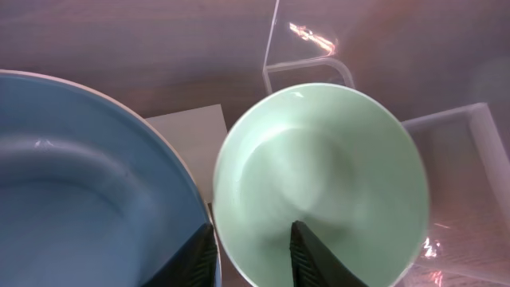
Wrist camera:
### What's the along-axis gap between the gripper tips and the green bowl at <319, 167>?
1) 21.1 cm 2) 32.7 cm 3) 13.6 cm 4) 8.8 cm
4

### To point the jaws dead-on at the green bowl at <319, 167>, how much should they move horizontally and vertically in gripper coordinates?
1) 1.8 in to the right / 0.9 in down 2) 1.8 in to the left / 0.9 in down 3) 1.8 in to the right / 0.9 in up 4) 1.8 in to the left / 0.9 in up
1

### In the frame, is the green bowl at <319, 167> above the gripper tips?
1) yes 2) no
1

